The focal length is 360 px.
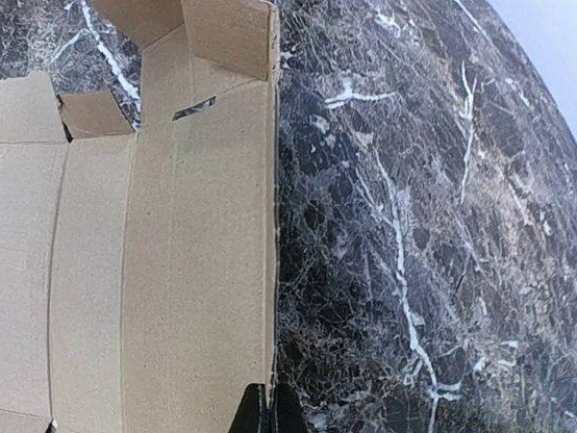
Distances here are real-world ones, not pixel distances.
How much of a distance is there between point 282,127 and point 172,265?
0.130 m

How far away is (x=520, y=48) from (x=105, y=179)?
52.0 centimetres

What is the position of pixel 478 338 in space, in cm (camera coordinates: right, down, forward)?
(15.0, 9.5, 24.2)

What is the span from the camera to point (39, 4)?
221mm

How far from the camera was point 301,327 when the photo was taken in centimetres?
21.1

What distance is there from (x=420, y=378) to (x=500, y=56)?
38.0 cm

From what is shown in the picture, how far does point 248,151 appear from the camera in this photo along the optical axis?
0.144m

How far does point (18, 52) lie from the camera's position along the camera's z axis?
206mm

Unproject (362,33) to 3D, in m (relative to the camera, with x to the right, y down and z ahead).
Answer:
(0.071, -0.169, 0.297)

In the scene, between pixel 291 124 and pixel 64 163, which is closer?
pixel 64 163

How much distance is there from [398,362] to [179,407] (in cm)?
14.7

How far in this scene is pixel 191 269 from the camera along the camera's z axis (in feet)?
0.502

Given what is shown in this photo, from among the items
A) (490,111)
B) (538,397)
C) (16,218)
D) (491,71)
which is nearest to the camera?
(16,218)

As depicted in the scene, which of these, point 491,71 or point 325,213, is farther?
point 491,71

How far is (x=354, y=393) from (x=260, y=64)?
19.7 centimetres

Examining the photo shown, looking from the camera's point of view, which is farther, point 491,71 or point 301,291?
point 491,71

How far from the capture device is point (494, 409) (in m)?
0.230

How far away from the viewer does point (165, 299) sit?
0.160 metres

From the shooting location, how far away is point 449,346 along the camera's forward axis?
234mm

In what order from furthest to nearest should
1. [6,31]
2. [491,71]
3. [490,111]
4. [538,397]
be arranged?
[491,71], [490,111], [538,397], [6,31]

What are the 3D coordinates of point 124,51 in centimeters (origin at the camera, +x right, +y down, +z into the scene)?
(-12.2, -12.5, 23.0)

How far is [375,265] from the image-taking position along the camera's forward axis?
23.4 centimetres

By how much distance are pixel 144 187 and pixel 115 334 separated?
0.084 metres
